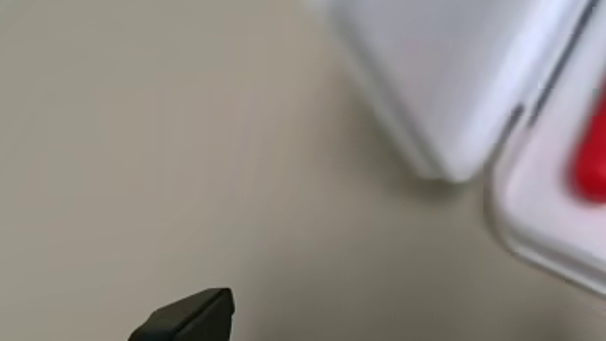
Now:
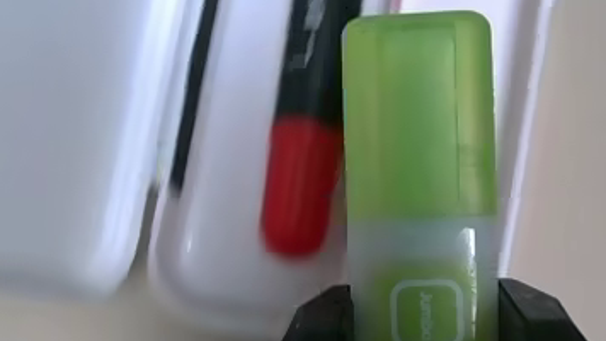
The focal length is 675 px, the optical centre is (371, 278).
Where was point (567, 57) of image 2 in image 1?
out of view
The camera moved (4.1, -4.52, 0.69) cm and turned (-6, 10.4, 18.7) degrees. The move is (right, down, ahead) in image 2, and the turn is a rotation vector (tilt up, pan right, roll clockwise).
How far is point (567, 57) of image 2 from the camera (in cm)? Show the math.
Same point in image 1: out of view, so can't triangulate
Depth ≈ 17.8 cm
